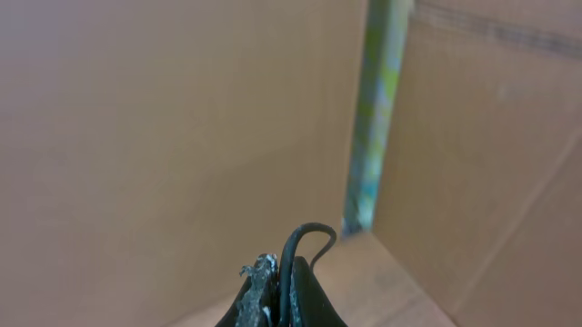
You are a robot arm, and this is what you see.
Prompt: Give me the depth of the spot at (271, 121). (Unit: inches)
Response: About 15.1 inches.

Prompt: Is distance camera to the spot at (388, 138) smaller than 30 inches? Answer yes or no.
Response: yes

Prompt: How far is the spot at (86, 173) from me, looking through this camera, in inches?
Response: It's roughly 12.3 inches from the lens.

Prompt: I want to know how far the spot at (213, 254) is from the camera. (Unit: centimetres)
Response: That's 47.0 centimetres.

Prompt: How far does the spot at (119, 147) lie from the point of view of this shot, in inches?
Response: The spot at (119, 147) sits about 12.3 inches away.

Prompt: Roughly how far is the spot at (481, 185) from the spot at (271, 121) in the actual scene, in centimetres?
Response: I get 28.0 centimetres.

